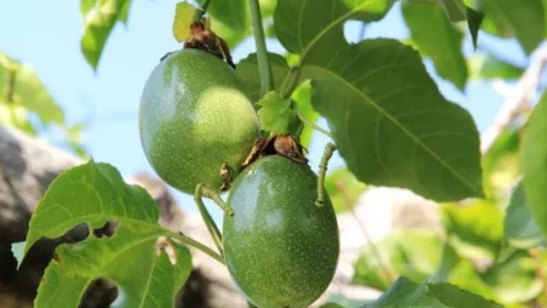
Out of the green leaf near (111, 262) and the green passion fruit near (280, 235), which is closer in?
the green passion fruit

